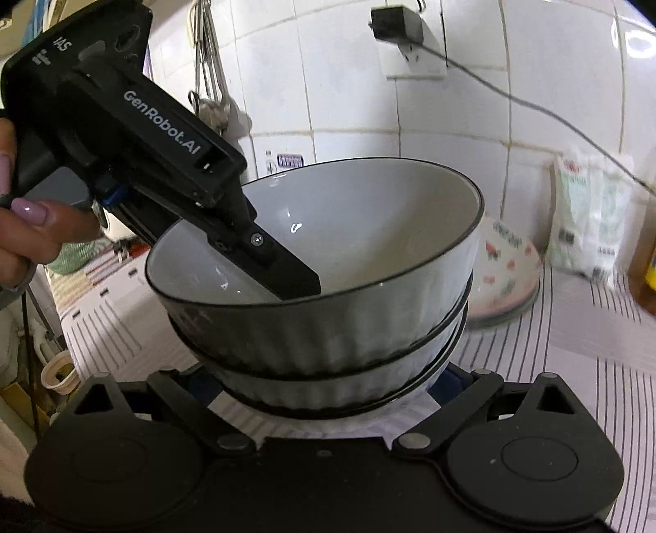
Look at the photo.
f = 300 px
**What's the distance to the spot at pixel (230, 225) from the camera position?**
11.0 cm

**What's the distance to the spot at pixel (509, 248) from the camera position?**
27.8 cm

**What's the distance to the spot at pixel (283, 120) from the camera position?**
49.0 cm

**What's the distance to the spot at pixel (431, 134) from the camera position?**
36.2 cm

